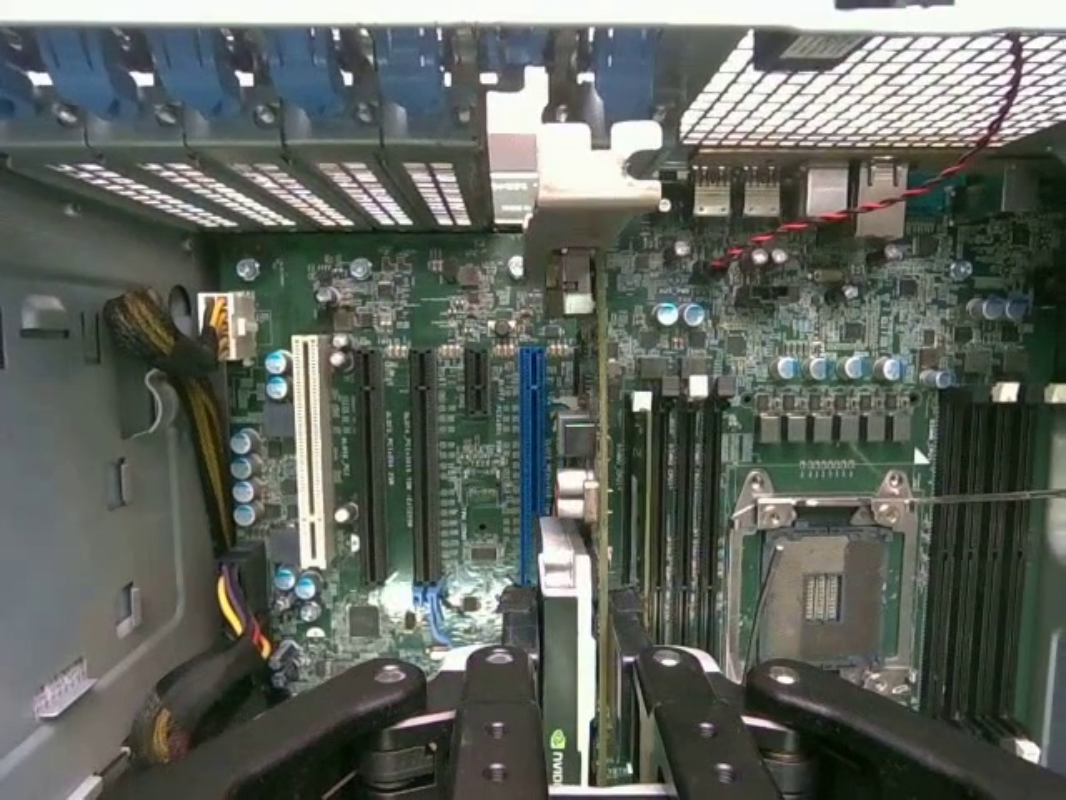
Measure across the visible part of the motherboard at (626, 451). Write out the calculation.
Actual span: about 27.6 cm
Endpoints: (233, 443), (937, 458)
Span in pixels = sqrt((937 - 233)^2 + (458 - 443)^2) = 704 px
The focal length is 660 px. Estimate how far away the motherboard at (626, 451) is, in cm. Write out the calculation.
Distance = focal length * actual span / span in pixels = 660 * 27.6 / 704 = 25.9 cm
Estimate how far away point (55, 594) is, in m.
0.17
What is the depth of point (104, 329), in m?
0.19
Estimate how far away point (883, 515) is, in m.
0.26
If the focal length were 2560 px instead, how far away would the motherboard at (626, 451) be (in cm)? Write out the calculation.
Distance = focal length * actual span / span in pixels = 2560 * 27.6 / 704 = 100.4 cm
